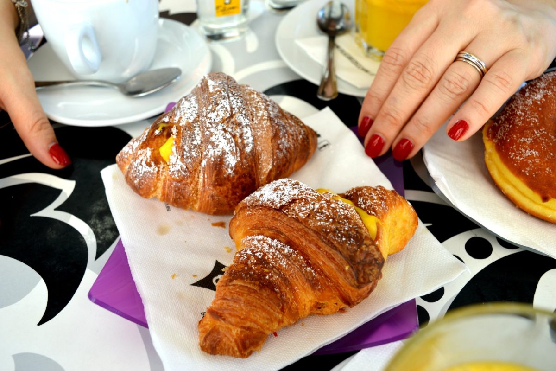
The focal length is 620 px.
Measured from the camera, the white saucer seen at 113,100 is 48 cm away.
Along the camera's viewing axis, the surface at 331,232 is 34 cm out.
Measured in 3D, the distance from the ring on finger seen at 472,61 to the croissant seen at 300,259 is 19 cm.
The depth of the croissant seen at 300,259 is 34 cm.
